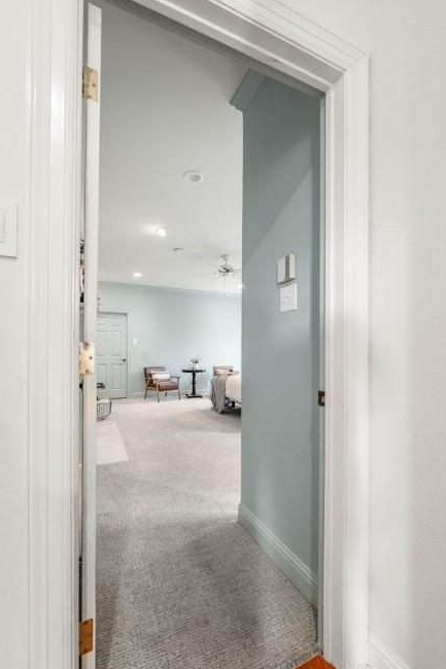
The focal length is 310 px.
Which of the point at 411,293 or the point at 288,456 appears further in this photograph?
the point at 288,456

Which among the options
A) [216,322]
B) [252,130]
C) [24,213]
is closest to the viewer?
[24,213]

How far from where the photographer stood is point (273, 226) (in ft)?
5.53

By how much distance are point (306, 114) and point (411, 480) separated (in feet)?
5.15

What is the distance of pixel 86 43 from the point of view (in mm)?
902

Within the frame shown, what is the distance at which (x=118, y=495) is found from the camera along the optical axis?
230cm

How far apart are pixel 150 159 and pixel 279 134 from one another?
5.02 ft

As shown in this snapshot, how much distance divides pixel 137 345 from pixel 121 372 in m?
0.78

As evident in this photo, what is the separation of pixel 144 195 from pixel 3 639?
3.56 m

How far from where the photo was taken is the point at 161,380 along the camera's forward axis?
23.9ft

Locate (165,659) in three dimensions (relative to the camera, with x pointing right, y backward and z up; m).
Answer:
(-0.20, -1.00, -1.14)

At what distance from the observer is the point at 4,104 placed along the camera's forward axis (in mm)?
671

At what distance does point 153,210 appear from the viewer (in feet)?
12.4

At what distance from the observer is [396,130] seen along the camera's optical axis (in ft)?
3.46

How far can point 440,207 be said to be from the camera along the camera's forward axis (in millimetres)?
911

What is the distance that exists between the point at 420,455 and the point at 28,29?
1.44 metres

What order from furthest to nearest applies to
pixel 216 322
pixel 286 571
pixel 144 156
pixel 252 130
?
pixel 216 322
pixel 144 156
pixel 252 130
pixel 286 571

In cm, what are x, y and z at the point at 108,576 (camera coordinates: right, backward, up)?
(-56, -142, -119)

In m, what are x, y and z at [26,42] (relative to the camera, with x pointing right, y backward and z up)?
(-0.42, -0.70, 0.62)

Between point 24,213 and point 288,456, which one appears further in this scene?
point 288,456

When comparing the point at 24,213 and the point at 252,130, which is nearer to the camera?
the point at 24,213

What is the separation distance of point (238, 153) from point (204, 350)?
6.19 meters

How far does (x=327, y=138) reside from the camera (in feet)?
3.93
